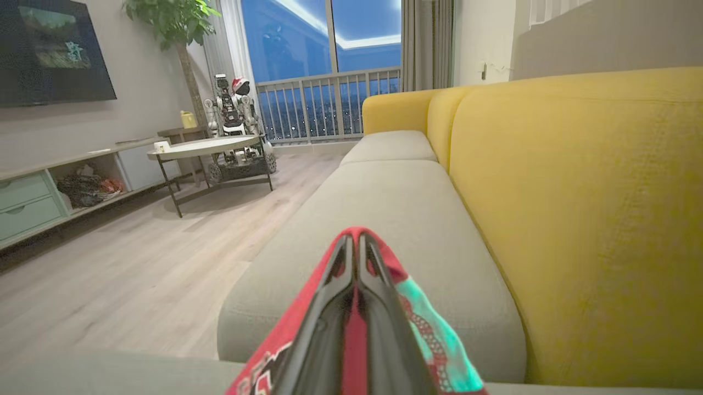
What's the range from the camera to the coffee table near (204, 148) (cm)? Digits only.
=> 177.1
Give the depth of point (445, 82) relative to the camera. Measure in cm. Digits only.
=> 305.9
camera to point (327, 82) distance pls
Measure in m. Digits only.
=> 3.516
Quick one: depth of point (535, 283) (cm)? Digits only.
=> 46.4
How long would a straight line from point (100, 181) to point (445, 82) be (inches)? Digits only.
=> 134.4
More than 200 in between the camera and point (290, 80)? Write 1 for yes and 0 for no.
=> 0
